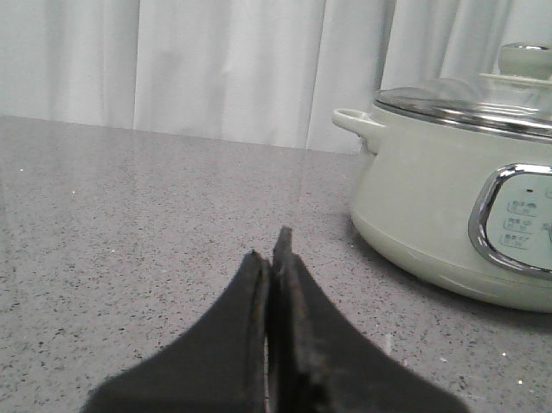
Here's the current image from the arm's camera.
> Which sits closer to the camera, point column 184, row 318 or point column 349, row 111, in this frame?
point column 184, row 318
> From the camera's point of view, is point column 449, row 212 or point column 301, row 118 farther away?
point column 301, row 118
> Where along the depth axis is point column 519, row 40, counting from the camera (centimetres)? Round it. Just the number.
72
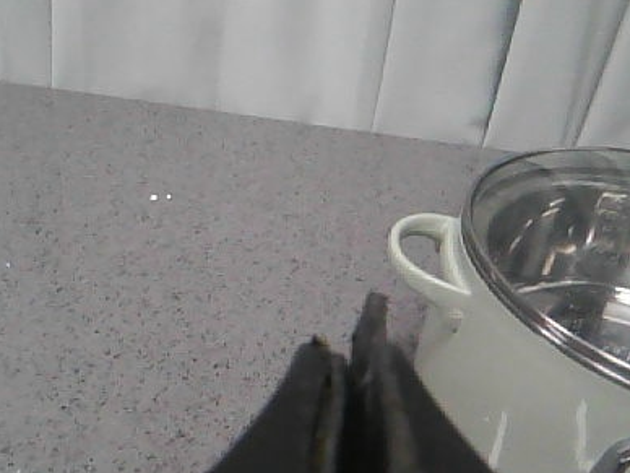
> Which sits closer to the camera, point column 585, row 18 or point column 52, row 467, in this frame?
point column 52, row 467
> From the camera's point of view, is point column 41, row 129 or point column 518, row 337 farther away?
point column 41, row 129
> Where along the depth axis is point column 471, row 51, counting from the camera (centimetres)? Round it. Just the number.
75
